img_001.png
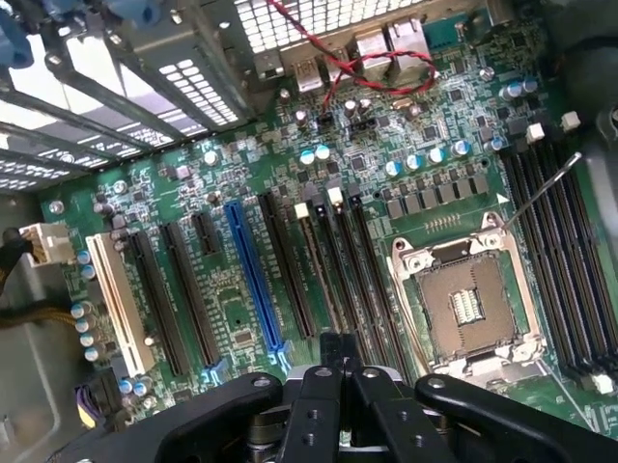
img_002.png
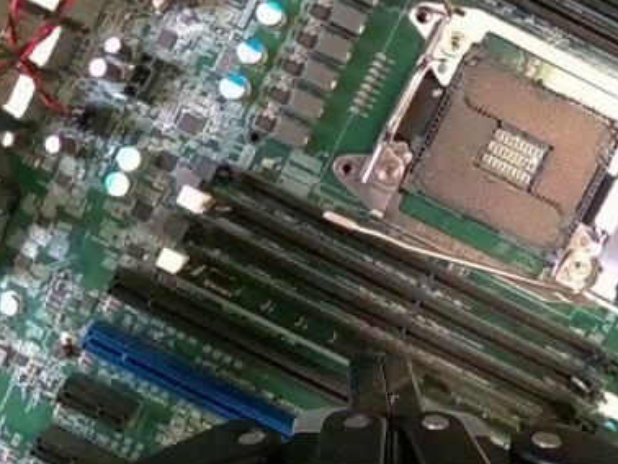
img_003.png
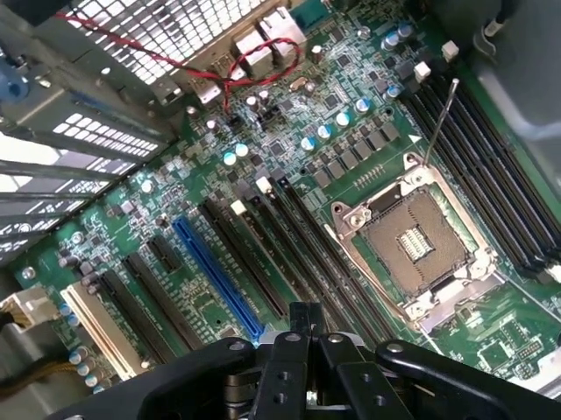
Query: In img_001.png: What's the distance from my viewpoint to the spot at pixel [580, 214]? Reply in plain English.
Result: Approximately 221 millimetres.
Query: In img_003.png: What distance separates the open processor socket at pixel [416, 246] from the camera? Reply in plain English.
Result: 222 millimetres or so.
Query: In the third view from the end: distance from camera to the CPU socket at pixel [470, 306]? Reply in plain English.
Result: The depth is 227 millimetres.
